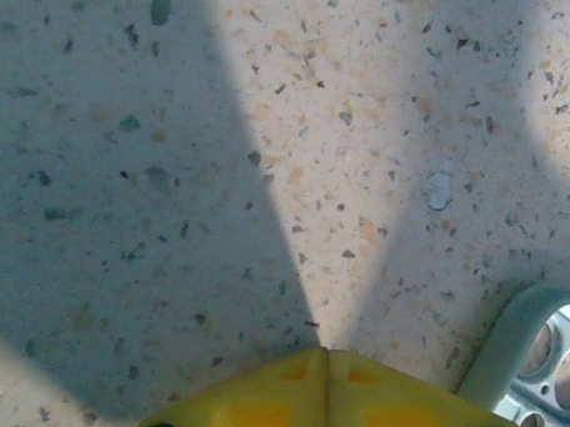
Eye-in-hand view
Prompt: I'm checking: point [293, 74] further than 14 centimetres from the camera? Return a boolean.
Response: False

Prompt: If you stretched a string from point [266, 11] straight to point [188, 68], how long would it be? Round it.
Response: 2 centimetres

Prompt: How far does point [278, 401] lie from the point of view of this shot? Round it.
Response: 7 centimetres

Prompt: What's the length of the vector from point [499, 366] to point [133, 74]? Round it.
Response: 9 centimetres

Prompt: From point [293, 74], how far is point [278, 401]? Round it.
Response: 6 centimetres

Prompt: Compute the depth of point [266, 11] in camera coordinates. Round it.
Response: 9 centimetres

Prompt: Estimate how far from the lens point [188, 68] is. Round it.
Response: 8 centimetres

